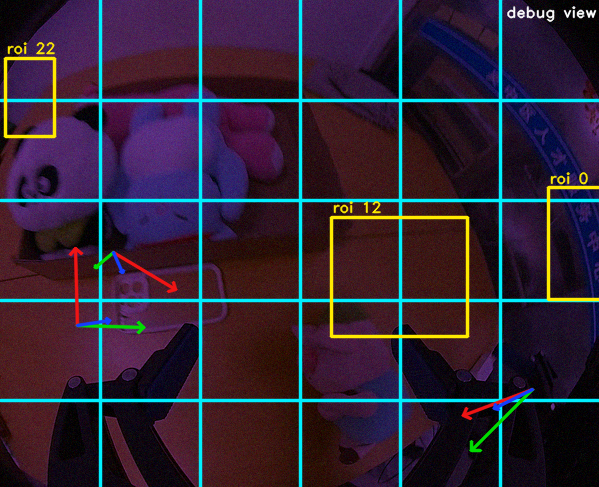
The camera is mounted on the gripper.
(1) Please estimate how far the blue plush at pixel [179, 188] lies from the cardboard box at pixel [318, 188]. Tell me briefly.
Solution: Roughly 219 millimeters in a straight line.
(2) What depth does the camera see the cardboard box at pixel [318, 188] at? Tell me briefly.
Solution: About 351 millimeters.
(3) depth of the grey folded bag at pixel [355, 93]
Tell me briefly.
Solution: I'd estimate 529 millimeters.
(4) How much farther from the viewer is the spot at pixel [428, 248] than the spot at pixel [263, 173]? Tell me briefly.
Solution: That's about 120 millimeters.
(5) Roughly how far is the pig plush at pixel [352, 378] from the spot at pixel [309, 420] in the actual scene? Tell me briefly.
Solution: I'd say 113 millimeters.
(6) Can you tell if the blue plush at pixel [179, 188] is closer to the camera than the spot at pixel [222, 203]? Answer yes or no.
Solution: Yes
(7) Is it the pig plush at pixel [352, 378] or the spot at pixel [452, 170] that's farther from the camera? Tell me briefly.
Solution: That would be the spot at pixel [452, 170].
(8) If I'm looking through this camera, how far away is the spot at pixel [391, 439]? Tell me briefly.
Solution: It's about 268 millimeters away.
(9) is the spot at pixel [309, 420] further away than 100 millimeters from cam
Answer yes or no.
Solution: Yes
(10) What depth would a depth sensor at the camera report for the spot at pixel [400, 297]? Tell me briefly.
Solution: That's 368 millimeters.
